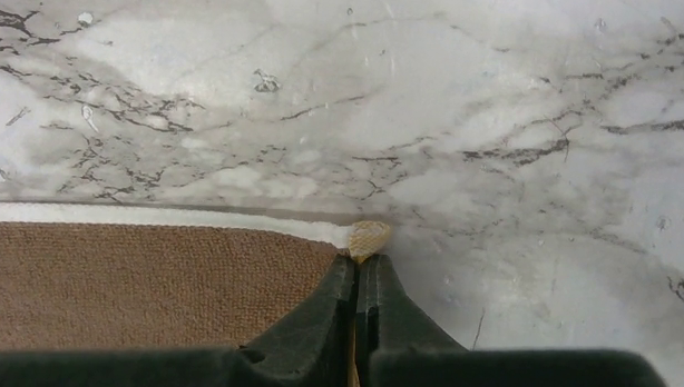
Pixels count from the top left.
Estimate how far from the lens the towel near (x=110, y=279) is. Use cm. Return JSON. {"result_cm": 17.0}
How much farther from the viewer is the spot at pixel (x=199, y=264) than the spot at pixel (x=662, y=116), in cm? Return JSON. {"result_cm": 3.4}
What's the extra depth of the spot at pixel (x=59, y=242) beyond the spot at pixel (x=387, y=77), in cm? Return JSON. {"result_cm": 3.0}
Can you measure the towel near (x=110, y=279) to the spot at pixel (x=254, y=118), in cm? Return JSON. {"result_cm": 7.6}
Find the depth of the spot at pixel (x=188, y=121). Use cm. Return JSON. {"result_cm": 15.2}
If I'm looking through this camera, how far away is the spot at pixel (x=211, y=123), in cm? Return JSON. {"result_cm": 15.1}
6 centimeters: is the spot at pixel (x=254, y=118) farther than that from the camera? Return JSON. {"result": true}
